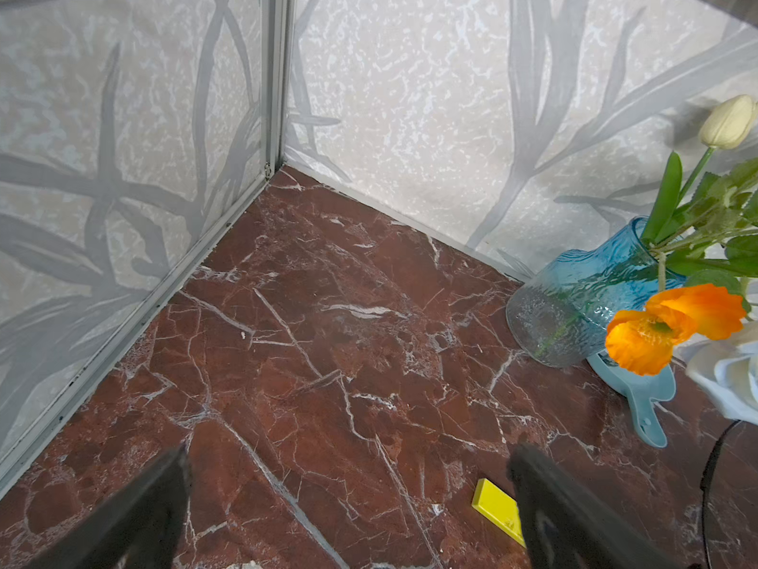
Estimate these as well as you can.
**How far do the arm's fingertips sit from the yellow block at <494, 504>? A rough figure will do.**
The yellow block at <494, 504> is 0.35 metres away.

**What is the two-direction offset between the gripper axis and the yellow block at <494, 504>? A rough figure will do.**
Move 0.16 metres right and 0.27 metres down.

